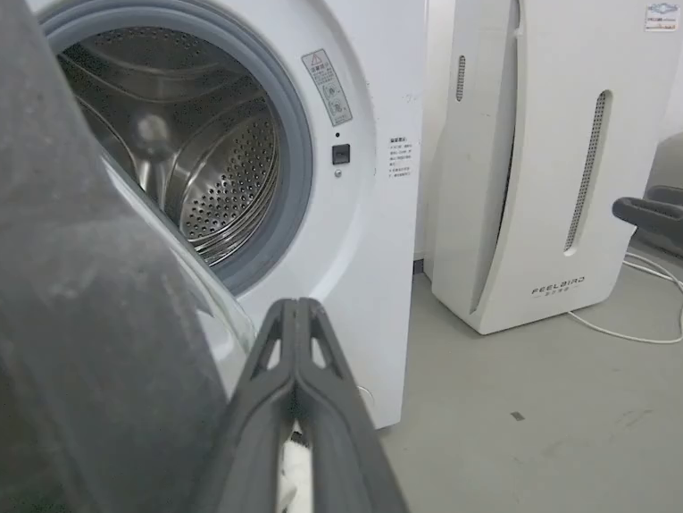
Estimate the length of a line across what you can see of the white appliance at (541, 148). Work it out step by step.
True size ~ 41.9 cm
Edge pixels: (444, 136), (651, 162)
Size in pixels = sqrt((651 - 444)**2 + (162 - 136)**2) = 209 px
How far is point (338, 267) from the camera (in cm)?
56.5
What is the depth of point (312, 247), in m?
0.55
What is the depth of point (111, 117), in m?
0.74
